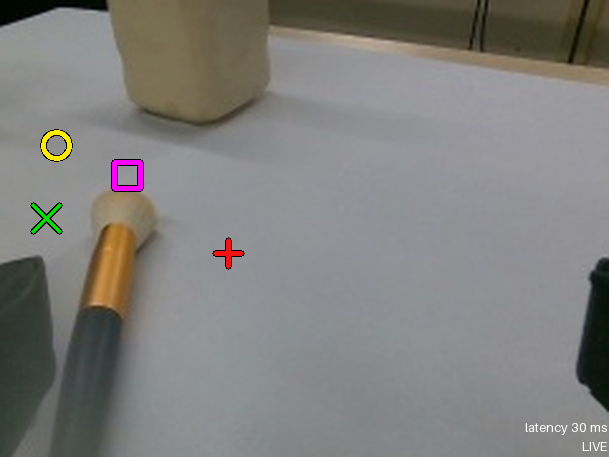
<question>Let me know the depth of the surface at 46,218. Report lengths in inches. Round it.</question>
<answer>roughly 10 inches</answer>
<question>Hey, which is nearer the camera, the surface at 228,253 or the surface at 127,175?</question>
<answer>the surface at 228,253</answer>
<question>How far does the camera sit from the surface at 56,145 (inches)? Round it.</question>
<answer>roughly 13 inches</answer>
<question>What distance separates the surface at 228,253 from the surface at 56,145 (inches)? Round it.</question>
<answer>roughly 7 inches</answer>
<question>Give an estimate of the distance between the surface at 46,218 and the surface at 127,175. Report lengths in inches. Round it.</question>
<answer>roughly 2 inches</answer>
